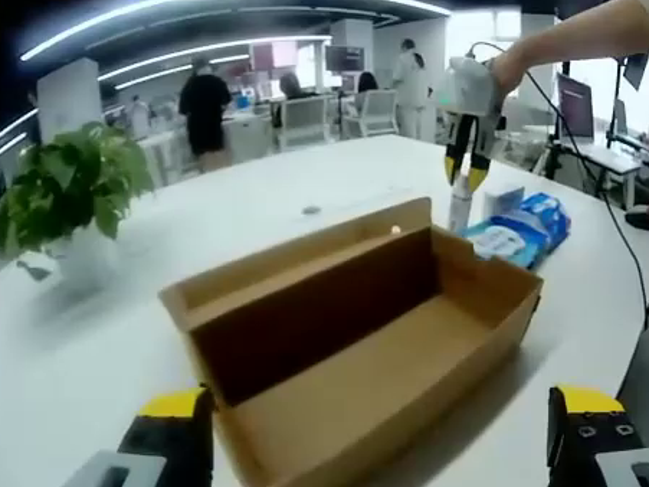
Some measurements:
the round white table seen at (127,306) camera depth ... 16.2 inches
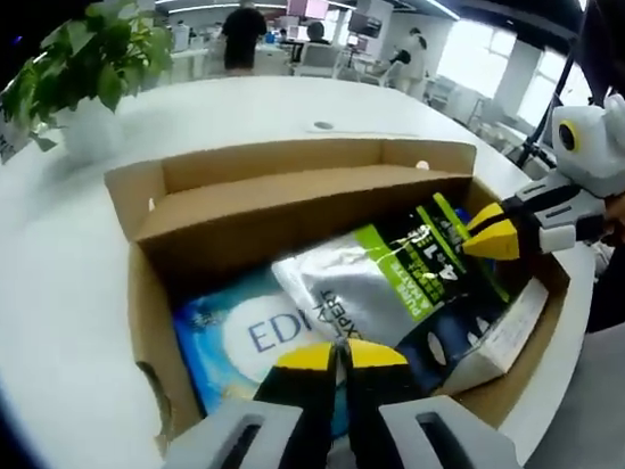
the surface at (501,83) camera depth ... 112.6 inches
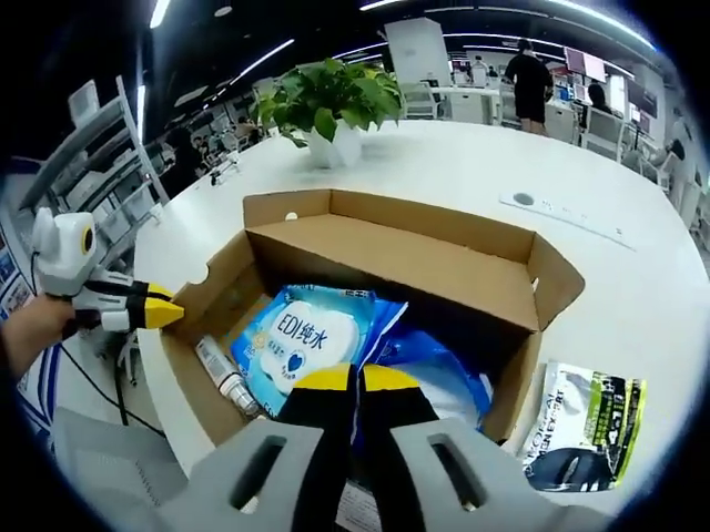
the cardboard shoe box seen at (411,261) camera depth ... 7.3 inches
